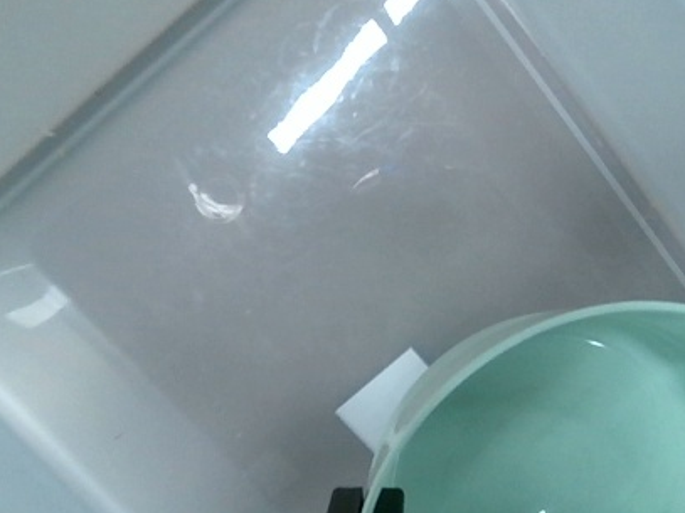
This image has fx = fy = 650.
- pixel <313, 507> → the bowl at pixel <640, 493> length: 11.2 centimeters
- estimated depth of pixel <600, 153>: 20.4 centimeters
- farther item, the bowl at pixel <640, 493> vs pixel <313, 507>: pixel <313, 507>
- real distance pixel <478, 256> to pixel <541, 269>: 2.1 centimeters
